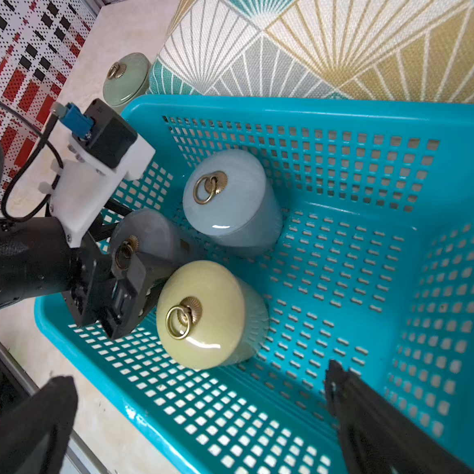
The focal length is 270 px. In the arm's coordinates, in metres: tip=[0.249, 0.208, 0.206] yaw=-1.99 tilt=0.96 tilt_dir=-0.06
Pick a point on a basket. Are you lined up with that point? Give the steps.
Basket: pixel (402, 279)
Spot straight below the gripper: (293, 380)
Error right in the picture ≈ 0.101 m
Error up in the picture ≈ 0.077 m
Picture right, in the arm's axes = (cos(yaw), sin(yaw)) = (cos(-1.99), sin(-1.99)) = (-0.407, -0.913)
Picture up, in the arm's axes = (-sin(yaw), cos(yaw)) = (0.913, -0.407)
Move = error right × picture right + error up × picture up = 0.101 × (-0.407, -0.913) + 0.077 × (0.913, -0.407) = (0.029, -0.124) m
Target = tip + move = (0.249, 0.208) + (0.029, -0.124) = (0.278, 0.084) m
Distance to move = √(0.029² + (-0.124)²) = 0.127 m
Lined up (within 0.02 m)? 0.127 ≥ 0.02, so no
